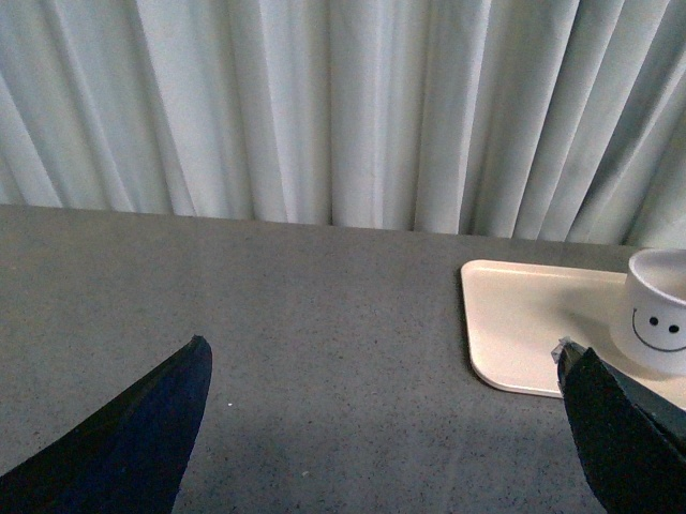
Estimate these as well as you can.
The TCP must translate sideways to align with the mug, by 260 mm right.
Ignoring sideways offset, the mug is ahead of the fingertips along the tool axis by 217 mm.
